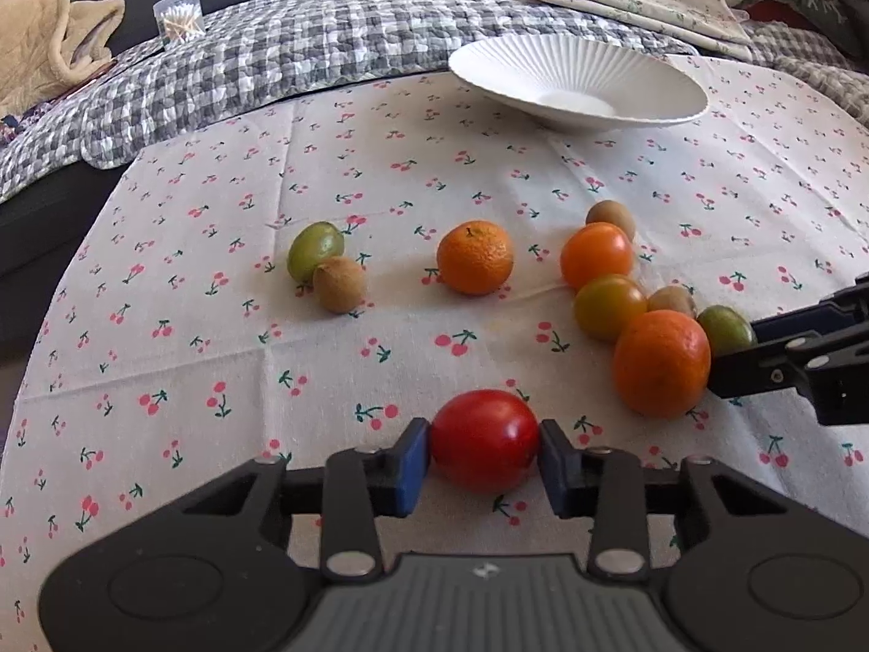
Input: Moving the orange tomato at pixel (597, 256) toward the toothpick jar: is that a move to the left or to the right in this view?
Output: left
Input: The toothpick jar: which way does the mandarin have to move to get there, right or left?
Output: left
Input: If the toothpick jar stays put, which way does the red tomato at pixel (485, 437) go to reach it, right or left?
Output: left
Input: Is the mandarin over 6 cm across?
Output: no
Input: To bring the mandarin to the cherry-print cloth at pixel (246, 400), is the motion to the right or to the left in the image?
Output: left
